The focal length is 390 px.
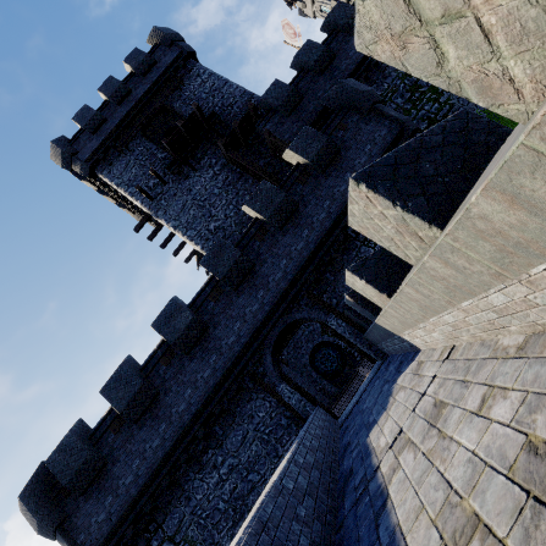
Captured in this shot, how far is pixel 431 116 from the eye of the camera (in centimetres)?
1918

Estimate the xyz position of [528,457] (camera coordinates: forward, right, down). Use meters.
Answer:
(2.42, 1.50, 1.07)

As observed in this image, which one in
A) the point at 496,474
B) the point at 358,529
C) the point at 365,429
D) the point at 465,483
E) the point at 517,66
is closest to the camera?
the point at 517,66

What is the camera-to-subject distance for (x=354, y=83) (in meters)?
16.4

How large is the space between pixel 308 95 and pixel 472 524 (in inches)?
814

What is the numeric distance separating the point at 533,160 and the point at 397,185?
79.5 inches

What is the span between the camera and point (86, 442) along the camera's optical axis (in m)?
15.1

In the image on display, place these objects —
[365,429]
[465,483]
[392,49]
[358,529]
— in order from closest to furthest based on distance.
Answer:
[392,49]
[465,483]
[358,529]
[365,429]

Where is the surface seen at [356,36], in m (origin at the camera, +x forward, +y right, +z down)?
(2.00, 0.45, -1.29)

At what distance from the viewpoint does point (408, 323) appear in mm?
6524

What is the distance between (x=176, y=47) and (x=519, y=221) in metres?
28.0

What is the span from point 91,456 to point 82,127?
19117 millimetres

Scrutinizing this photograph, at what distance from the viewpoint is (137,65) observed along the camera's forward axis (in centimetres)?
2412

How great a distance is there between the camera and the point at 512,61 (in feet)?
5.15

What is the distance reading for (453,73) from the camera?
5.94ft

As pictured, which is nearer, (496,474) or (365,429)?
(496,474)

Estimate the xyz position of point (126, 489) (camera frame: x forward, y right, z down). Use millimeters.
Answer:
(14727, -5218, 7585)

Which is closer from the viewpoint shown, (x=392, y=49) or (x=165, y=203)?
(x=392, y=49)

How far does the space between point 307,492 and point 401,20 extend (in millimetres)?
6269

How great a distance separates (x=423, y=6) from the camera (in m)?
1.59

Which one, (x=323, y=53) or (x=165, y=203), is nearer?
(x=323, y=53)

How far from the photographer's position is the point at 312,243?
608 inches

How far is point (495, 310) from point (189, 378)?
13199 mm
